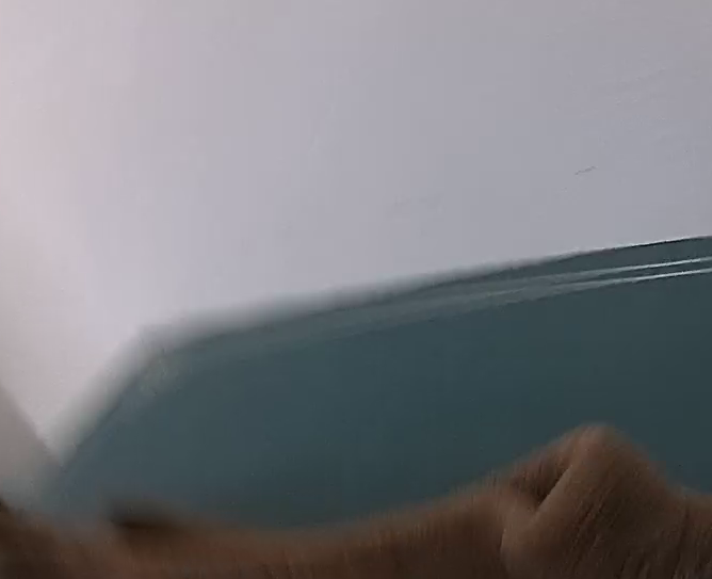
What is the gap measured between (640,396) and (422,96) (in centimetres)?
26.4

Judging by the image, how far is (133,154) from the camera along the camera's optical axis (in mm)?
584

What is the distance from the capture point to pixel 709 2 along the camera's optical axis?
343mm

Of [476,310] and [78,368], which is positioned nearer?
[476,310]

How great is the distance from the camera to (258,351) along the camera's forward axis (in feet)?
1.612

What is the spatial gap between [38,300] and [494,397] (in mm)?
628

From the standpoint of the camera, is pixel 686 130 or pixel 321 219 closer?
pixel 686 130

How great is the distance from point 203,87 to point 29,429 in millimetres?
676

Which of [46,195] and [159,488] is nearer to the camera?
[159,488]

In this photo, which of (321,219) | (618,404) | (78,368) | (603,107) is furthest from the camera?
(78,368)

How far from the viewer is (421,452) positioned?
328 millimetres

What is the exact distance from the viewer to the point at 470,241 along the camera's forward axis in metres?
0.495

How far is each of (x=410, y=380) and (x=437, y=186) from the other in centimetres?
16.9

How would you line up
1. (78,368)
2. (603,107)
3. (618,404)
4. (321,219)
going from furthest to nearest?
(78,368)
(321,219)
(603,107)
(618,404)

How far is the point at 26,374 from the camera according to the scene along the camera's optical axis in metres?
0.858

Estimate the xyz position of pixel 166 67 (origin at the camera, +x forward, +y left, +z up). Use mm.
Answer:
(522, 162, 193)

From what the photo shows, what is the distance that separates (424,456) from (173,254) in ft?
1.286

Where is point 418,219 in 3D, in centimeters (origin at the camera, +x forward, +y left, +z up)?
(50.6, -4.7, 5.5)

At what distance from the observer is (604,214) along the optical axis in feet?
1.442

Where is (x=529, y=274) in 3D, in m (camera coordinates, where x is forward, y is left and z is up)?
(0.436, -0.116, 0.012)

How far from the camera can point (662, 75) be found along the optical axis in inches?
14.89

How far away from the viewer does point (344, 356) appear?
43.4 centimetres

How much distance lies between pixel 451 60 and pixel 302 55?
0.114 metres
